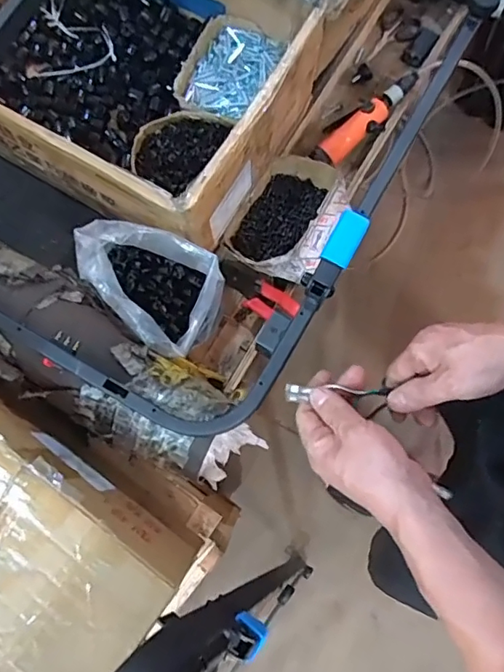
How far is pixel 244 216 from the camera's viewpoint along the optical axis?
2.537 ft

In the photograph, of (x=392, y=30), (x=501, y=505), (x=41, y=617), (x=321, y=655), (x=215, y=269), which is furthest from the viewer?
(x=321, y=655)

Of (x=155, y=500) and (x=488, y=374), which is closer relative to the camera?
(x=488, y=374)

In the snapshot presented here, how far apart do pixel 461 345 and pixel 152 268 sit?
40.6 cm

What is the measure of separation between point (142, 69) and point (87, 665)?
0.789 metres

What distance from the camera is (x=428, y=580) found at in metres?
0.403

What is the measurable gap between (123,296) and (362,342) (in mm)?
936

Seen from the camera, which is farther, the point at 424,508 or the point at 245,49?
the point at 245,49

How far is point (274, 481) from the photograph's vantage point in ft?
4.426

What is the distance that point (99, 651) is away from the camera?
0.422 metres

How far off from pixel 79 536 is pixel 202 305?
0.298 m

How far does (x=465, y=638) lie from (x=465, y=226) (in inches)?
48.35

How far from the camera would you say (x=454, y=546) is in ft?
1.359

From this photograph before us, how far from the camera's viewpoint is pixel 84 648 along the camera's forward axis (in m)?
0.423

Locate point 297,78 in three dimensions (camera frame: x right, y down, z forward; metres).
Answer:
(0.060, -0.348, 0.711)

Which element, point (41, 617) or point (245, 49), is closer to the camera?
point (41, 617)

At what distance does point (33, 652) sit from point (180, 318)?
41.5cm

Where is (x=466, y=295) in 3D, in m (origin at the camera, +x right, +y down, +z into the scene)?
(0.585, -0.111, 1.468)

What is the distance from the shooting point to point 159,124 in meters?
0.745

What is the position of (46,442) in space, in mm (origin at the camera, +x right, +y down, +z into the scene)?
(-223, 115, 559)

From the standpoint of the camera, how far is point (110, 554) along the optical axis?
439 mm

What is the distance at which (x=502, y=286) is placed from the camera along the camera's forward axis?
146.5 cm

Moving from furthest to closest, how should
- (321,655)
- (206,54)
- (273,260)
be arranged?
(321,655) → (206,54) → (273,260)
